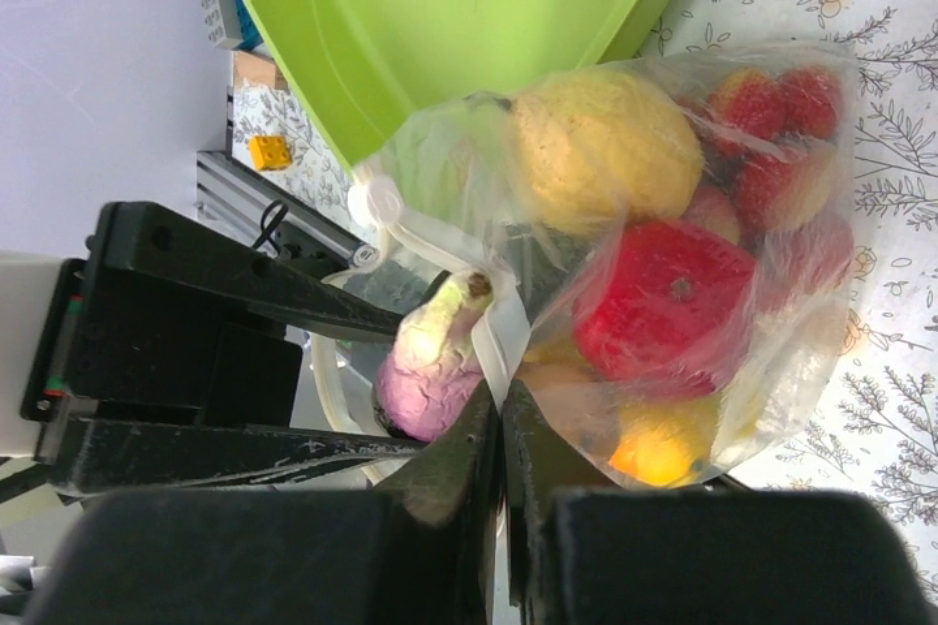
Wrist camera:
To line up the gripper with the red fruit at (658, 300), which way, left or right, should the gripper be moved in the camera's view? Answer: right
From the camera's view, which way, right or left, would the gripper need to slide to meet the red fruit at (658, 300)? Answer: right
